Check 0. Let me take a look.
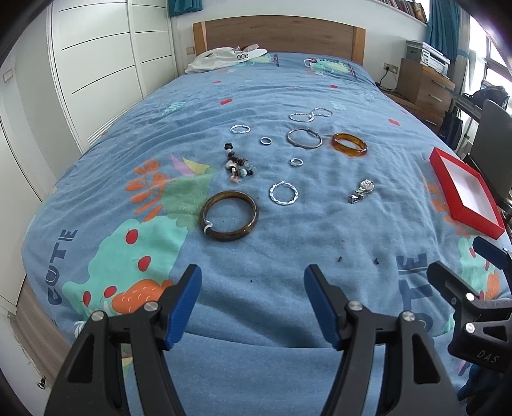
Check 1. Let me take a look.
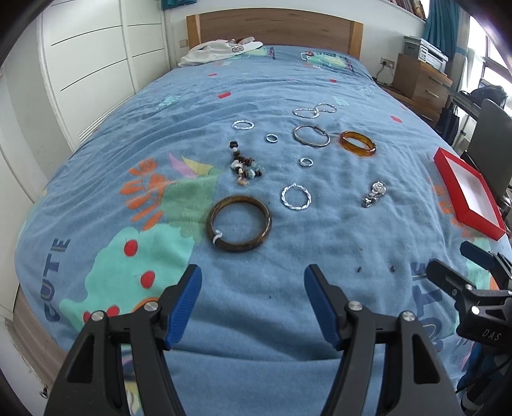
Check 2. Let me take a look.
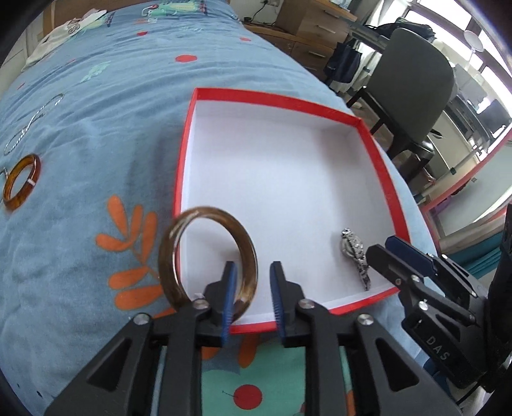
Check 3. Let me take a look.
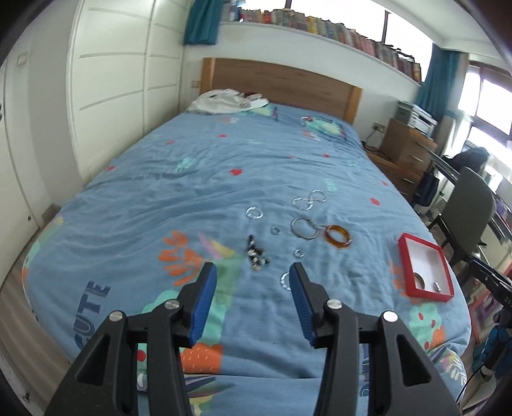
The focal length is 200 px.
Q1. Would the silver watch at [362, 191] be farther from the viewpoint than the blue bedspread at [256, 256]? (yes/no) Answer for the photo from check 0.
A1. Yes

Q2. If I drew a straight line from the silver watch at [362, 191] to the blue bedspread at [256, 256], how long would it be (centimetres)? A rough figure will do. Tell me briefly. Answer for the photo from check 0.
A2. 19cm or so.

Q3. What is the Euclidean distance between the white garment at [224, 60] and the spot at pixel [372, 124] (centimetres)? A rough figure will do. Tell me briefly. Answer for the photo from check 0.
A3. 122cm

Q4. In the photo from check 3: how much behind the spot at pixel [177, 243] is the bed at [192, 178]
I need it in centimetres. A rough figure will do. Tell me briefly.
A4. Roughly 18cm.

